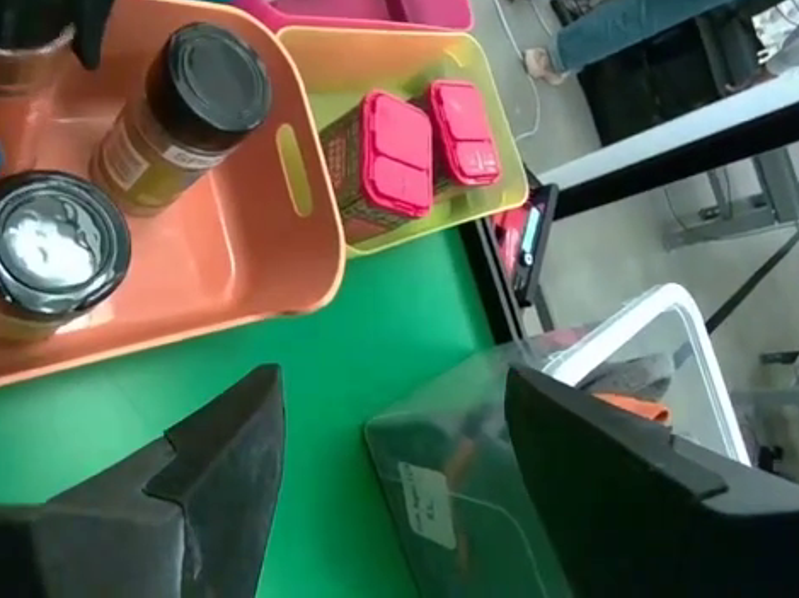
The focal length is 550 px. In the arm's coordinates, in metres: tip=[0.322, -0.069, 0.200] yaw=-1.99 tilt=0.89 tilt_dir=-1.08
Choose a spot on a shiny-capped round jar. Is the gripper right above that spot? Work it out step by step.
Shiny-capped round jar: pixel (45, 258)
Spot straight below the gripper: (115, 431)
Offset right in the picture ~ -0.056 m
Offset up in the picture ~ 0.042 m
Picture right, in the arm's axes = (cos(yaw), sin(yaw)) = (cos(-1.99), sin(-1.99)) = (-0.407, -0.913)
Picture up, in the arm's axes = (-sin(yaw), cos(yaw)) = (0.913, -0.407)
Move = offset right * picture right + offset up * picture up = -0.056 * (-0.407, -0.913) + 0.042 * (0.913, -0.407) = (0.061, 0.034) m
New position = tip + move = (0.322, -0.069) + (0.061, 0.034) = (0.383, -0.035) m
Distance to move = sqrt(0.061**2 + 0.034**2) = 0.070 m
Lined up (within 0.02 m)? 0.070 >= 0.02, so no
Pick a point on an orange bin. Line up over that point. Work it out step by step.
Orange bin: pixel (241, 249)
Spot straight below the gripper: (115, 431)
Offset right in the picture ~ 0.051 m
Offset up in the picture ~ 0.102 m
Picture right, in the arm's axes = (cos(yaw), sin(yaw)) = (cos(-1.99), sin(-1.99)) = (-0.407, -0.913)
Picture up, in the arm's axes = (-sin(yaw), cos(yaw)) = (0.913, -0.407)
Move = offset right * picture right + offset up * picture up = 0.051 * (-0.407, -0.913) + 0.102 * (0.913, -0.407) = (0.072, -0.088) m
New position = tip + move = (0.322, -0.069) + (0.072, -0.088) = (0.394, -0.157) m
Distance to move = sqrt(0.072**2 + (-0.088)**2) = 0.114 m
Lined up already (within 0.02 m)? 0.114 >= 0.02, so no
